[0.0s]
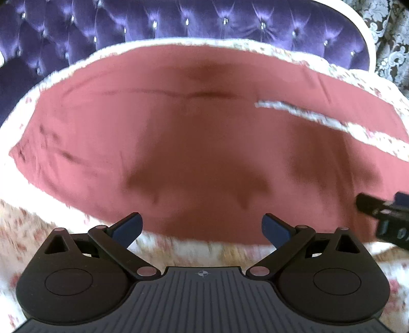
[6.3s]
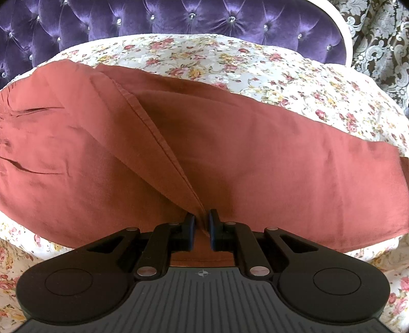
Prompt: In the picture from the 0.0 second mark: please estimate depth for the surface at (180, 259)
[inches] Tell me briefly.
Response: 7.4 inches or so.

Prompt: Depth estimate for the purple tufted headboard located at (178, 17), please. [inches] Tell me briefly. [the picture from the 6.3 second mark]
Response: Roughly 14.1 inches from the viewpoint.

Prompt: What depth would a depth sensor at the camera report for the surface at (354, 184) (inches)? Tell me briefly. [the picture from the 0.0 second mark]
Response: Approximately 7.8 inches.

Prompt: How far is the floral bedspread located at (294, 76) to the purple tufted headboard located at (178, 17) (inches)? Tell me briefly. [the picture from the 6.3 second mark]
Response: Somewhere around 12.0 inches.

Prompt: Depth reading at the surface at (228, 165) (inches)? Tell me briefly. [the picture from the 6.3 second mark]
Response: The depth is 6.6 inches.

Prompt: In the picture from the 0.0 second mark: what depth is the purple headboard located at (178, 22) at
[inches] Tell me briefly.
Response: Approximately 15.9 inches.

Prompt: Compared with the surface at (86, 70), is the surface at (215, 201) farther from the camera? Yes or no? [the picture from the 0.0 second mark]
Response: no

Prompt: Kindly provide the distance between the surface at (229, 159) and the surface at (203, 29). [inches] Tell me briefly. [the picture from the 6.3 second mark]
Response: Close to 15.4 inches.

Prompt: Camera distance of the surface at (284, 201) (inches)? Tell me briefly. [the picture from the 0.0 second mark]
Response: Around 7.8 inches.

